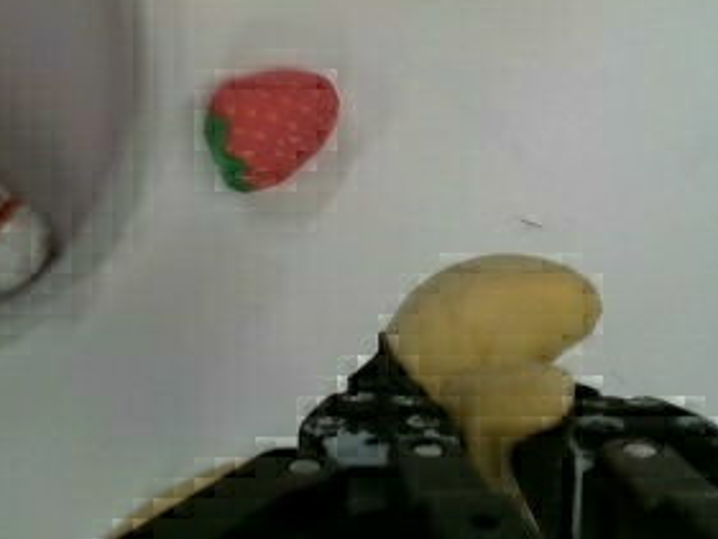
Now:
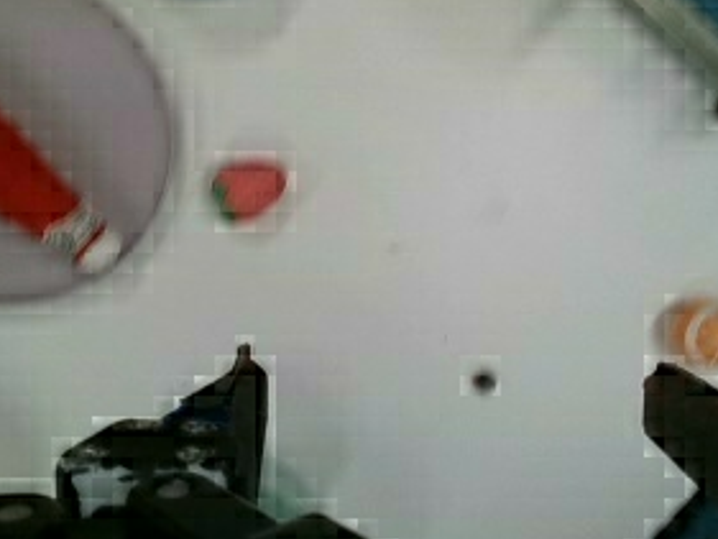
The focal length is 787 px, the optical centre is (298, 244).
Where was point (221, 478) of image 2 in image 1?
on the gripper
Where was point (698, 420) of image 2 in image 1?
on the gripper
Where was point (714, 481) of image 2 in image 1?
on the gripper
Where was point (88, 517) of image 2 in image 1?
on the gripper
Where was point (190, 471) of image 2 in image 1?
on the gripper
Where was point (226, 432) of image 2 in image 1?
on the gripper
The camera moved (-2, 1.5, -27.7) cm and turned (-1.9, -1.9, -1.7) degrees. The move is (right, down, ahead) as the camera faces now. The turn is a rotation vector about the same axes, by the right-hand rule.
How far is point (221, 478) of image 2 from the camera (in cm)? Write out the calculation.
Match in image 1: it moves with the camera, so can't triangulate
Estimated depth ≈ 10.9 cm
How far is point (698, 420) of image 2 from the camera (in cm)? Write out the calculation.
Match in image 1: it moves with the camera, so can't triangulate
Estimated depth ≈ 15.0 cm
